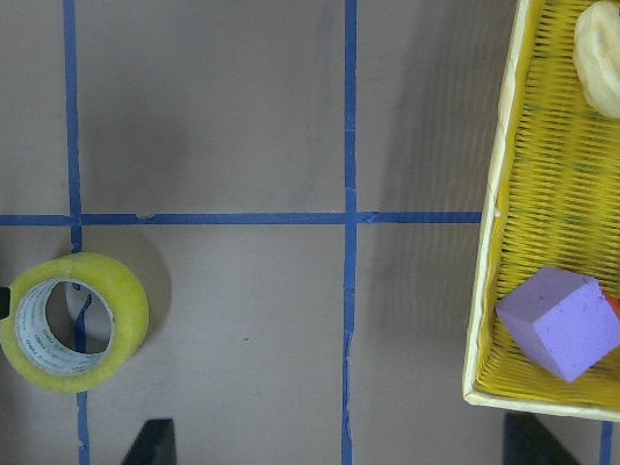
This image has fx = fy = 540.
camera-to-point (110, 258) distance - 47.1 cm
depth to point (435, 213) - 47.6 cm
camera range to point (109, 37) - 45.9 cm
